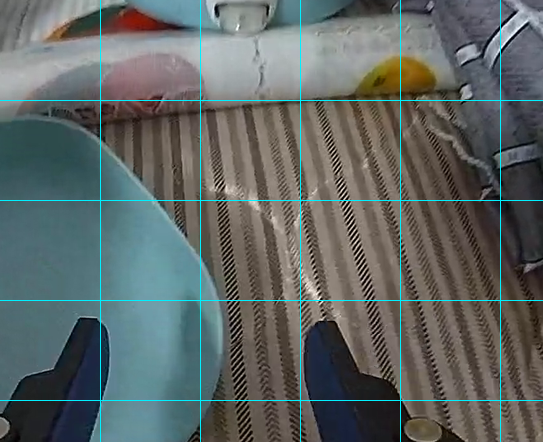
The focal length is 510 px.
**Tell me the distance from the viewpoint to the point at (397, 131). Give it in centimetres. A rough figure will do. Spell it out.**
twenty-one centimetres

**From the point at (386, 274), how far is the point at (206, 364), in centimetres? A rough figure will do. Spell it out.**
eight centimetres

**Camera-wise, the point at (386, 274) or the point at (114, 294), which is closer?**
the point at (114, 294)

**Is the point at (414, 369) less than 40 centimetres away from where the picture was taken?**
yep

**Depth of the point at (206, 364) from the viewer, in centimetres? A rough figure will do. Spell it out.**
thirteen centimetres

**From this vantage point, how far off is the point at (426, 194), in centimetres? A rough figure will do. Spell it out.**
twenty centimetres

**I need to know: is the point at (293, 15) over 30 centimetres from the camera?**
nope

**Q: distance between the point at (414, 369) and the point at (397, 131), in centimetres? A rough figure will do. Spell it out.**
ten centimetres

